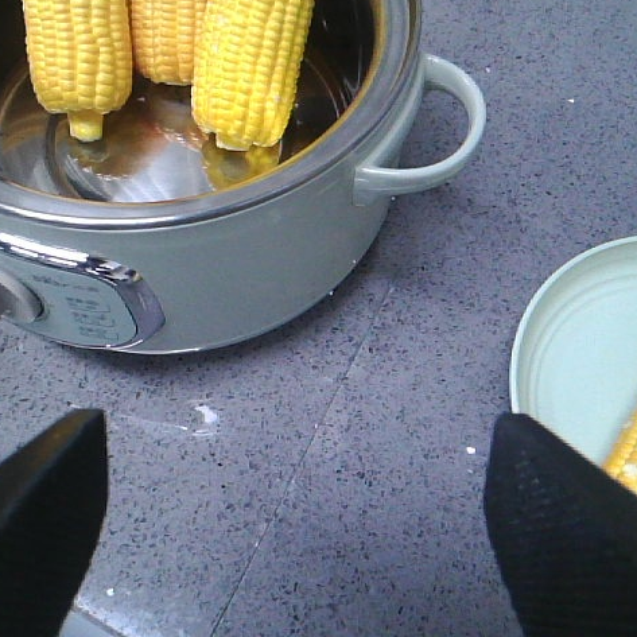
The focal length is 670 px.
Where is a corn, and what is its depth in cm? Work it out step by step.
Pixel: (252, 43)
Endpoints: (195, 54), (298, 75)
Size in the image = √((298 − 195)² + (75 − 54)²) = 105 px
True size ≈ 4.9 cm
Distance from the camera = focal length × true size / size in the image = 670 × 4.9 / 105 = 31.3 cm
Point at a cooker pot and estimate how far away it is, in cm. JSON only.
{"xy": [125, 249], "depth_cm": 24.6}
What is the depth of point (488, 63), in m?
0.47
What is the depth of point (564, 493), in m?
0.09
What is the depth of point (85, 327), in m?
0.28
